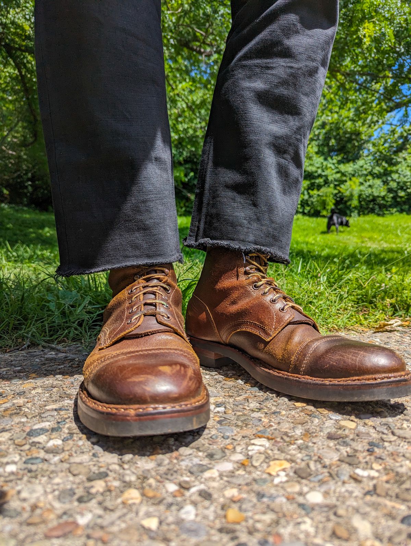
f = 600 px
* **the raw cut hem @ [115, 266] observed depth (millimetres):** 654
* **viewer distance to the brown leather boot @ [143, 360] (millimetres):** 561
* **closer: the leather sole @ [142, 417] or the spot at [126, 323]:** leather sole @ [142, 417]
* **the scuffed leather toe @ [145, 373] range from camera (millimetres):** 538
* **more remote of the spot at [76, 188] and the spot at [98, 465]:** spot at [76, 188]
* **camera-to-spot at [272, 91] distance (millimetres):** 686
